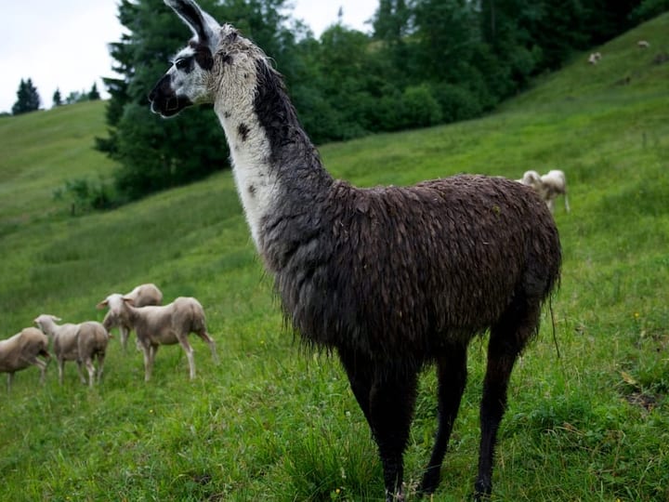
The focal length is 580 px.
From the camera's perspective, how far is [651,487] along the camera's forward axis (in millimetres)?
3309

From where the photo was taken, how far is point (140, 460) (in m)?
5.25

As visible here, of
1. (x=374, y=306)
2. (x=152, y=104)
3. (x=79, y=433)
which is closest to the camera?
(x=374, y=306)

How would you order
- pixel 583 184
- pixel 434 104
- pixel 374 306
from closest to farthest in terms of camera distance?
1. pixel 374 306
2. pixel 583 184
3. pixel 434 104

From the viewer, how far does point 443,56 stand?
5403cm

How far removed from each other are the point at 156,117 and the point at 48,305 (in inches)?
1010

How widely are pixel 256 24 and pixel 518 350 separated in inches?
1736

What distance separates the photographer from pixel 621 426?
379 cm

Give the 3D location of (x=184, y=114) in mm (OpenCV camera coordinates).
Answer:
(-10171, -9237, 39416)

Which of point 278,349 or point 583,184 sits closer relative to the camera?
point 278,349

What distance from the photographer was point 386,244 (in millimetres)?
3379

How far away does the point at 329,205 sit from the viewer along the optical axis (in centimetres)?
350

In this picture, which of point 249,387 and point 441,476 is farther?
point 249,387

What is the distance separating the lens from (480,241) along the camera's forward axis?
139 inches

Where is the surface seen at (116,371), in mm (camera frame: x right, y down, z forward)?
(-3552, 1962, 9492)

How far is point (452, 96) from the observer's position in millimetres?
49653

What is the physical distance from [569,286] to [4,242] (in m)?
29.4

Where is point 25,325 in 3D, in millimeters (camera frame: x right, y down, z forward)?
(-7737, 1873, 14610)

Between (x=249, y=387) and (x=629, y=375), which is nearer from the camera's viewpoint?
(x=629, y=375)

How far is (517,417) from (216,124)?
126ft

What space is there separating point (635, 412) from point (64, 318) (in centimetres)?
1332

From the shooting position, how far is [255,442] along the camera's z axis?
4.70 m

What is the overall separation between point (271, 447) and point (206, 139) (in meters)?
38.0
